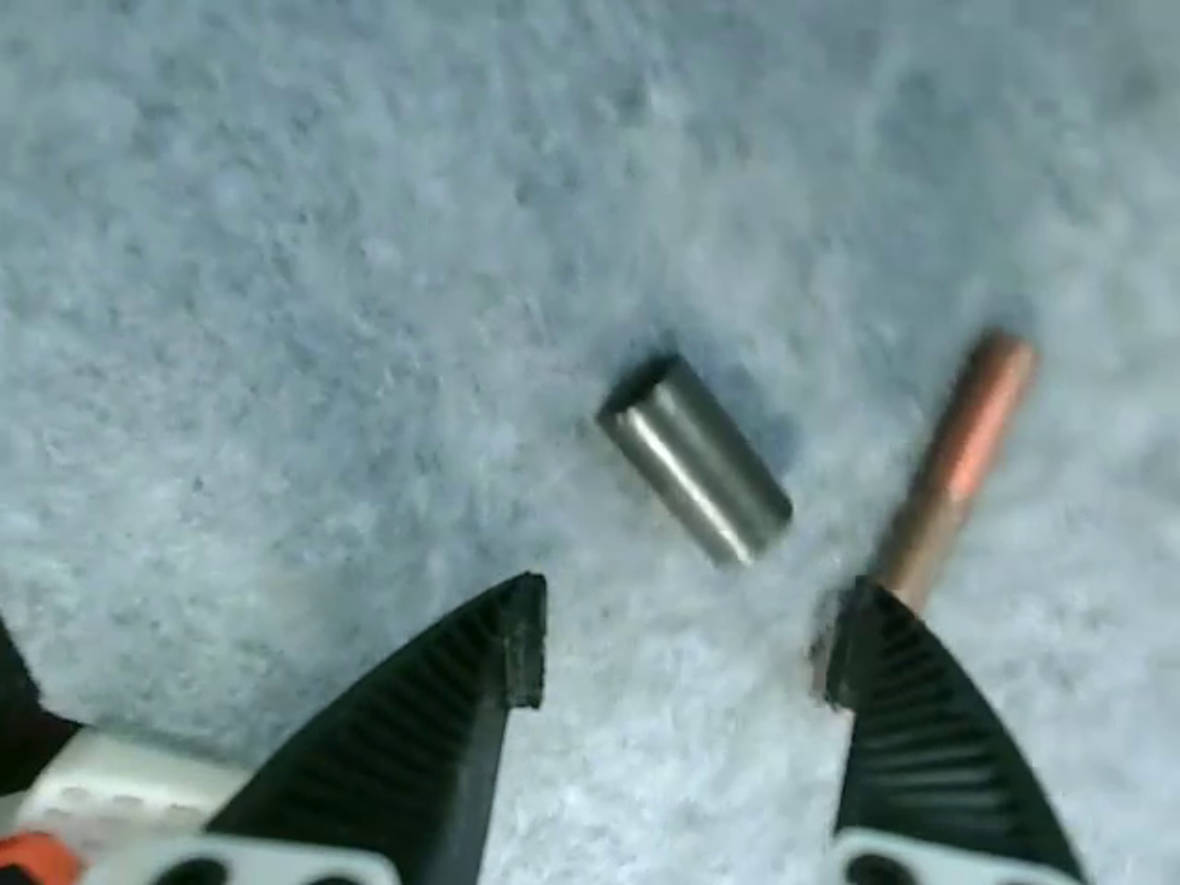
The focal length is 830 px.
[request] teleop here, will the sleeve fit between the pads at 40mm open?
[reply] yes
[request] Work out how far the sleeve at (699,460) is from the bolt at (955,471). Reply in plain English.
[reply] The direct distance between the sleeve and the bolt works out to 44mm.
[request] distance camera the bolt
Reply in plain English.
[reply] From the lens, the bolt is about 140mm away.
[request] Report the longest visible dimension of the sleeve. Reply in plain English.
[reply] Measured along its longest side, the sleeve is about 38mm.
